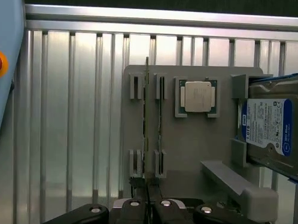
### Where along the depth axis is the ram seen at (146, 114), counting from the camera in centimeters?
approx. 34.4 cm

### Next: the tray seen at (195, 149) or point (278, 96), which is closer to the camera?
point (278, 96)

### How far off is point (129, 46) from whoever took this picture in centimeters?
approx. 34.9 cm

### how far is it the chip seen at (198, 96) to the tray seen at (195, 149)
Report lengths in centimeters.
approx. 8.0 cm

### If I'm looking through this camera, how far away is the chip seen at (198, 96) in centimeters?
approx. 33.9 cm

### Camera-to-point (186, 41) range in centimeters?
approx. 35.6 cm

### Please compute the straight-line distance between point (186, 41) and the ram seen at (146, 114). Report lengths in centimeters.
approx. 12.6 cm

